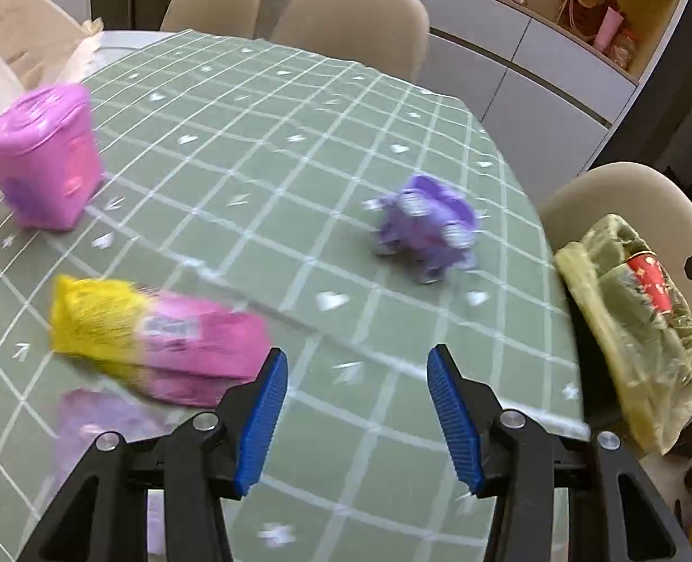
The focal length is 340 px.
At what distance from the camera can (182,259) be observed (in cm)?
21.1

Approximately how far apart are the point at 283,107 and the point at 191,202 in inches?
6.94

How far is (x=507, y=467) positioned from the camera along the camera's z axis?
0.060 m

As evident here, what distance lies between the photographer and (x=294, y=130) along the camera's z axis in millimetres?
321

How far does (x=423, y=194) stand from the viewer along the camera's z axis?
22.6cm

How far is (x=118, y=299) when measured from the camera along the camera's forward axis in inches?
6.32

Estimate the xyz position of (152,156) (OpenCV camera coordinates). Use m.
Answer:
(-0.179, -0.113, 0.262)

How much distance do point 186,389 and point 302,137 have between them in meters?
0.256

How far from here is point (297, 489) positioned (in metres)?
0.150

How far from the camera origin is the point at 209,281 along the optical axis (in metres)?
0.207

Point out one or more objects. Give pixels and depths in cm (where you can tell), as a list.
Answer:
- pink-and-yellow crinkly snack wrapper (159, 350): 15.4 cm
- green checked table (303, 186): 27.4 cm
- paler lilac wrapper (97, 428)

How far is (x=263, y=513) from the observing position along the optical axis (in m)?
0.139

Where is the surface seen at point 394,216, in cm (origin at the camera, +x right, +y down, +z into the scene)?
(3.4, -4.6, 24.0)

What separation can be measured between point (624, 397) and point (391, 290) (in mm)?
216

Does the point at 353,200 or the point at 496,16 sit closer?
the point at 353,200

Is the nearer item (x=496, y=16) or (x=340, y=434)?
(x=340, y=434)

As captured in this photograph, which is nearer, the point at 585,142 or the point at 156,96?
the point at 156,96

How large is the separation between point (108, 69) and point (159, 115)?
23.9 centimetres
